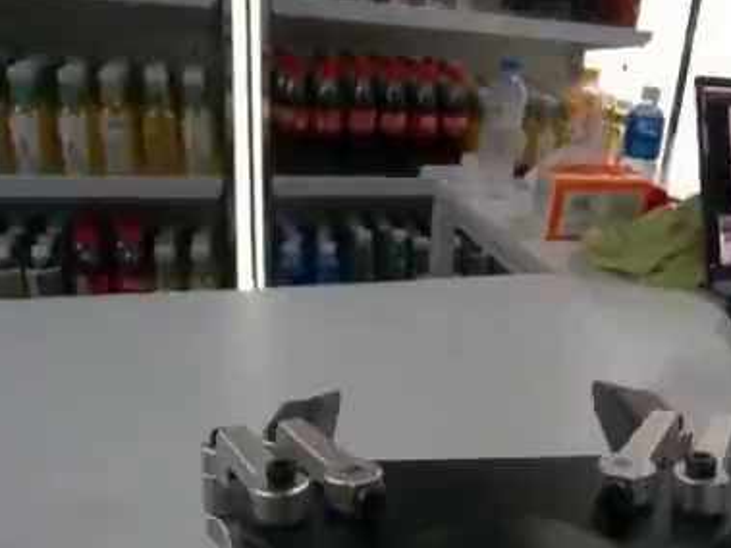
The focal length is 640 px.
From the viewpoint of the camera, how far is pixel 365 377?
49.3 cm

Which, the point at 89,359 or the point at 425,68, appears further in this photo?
the point at 425,68

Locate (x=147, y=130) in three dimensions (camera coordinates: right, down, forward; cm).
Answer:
(-41.3, -27.7, 129.4)

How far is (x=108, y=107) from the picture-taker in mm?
1262

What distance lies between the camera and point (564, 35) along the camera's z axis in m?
1.411

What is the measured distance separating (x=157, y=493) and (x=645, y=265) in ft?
1.858

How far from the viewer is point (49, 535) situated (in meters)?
0.342

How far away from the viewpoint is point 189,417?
43.8cm

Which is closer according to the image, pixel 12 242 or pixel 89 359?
pixel 89 359

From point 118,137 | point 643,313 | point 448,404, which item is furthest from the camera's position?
point 118,137

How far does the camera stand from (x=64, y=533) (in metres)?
0.343

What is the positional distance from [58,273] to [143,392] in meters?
0.976

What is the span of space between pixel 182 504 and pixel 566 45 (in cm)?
171.1

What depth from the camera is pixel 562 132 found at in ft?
4.779

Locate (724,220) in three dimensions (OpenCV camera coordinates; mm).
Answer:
(413, -61, 684)

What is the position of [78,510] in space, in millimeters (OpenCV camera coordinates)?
(-148, 124, 358)

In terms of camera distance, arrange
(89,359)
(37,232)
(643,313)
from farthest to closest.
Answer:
(37,232) > (643,313) > (89,359)

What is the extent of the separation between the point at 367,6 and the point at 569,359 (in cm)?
97.3

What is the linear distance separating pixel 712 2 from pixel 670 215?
1.784m

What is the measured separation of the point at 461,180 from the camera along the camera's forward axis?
1.142 metres

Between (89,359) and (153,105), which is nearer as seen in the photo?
(89,359)

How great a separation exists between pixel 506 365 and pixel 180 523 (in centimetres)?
27.5

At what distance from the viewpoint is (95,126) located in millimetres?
1273
